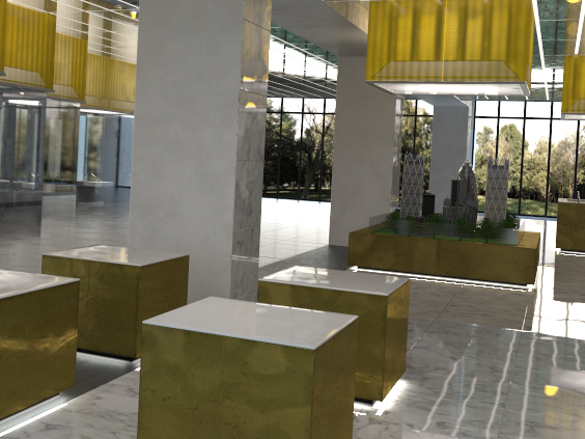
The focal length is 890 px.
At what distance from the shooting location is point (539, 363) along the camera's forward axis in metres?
12.5

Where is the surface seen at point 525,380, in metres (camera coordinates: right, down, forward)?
(2.54, 1.83, 11.47)

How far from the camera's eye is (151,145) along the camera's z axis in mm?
13096

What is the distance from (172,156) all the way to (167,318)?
6.39m

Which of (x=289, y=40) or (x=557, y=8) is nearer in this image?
(x=557, y=8)

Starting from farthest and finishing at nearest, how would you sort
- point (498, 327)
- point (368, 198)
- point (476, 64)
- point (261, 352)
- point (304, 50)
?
point (304, 50) > point (368, 198) > point (476, 64) > point (498, 327) > point (261, 352)

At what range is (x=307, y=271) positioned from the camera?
34.6ft

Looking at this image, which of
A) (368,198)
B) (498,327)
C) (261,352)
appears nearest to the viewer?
(261,352)

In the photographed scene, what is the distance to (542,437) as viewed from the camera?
914cm

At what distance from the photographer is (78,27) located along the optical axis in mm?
24654

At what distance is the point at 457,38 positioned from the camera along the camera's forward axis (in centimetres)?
1974

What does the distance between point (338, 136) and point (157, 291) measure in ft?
54.3

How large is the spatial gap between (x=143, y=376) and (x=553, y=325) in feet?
33.8

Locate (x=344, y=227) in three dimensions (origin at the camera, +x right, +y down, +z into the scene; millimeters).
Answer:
(1369, 218, 26526)

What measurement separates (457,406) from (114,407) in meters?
3.59

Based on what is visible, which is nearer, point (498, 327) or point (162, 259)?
point (162, 259)

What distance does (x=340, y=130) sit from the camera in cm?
2641

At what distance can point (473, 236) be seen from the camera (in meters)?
20.6

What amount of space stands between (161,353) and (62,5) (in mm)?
16095

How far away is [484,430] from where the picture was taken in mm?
9141

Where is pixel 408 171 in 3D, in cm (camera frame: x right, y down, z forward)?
(264, -117, 2280)

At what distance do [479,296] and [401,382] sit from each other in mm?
8018

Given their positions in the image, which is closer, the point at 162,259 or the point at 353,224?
the point at 162,259
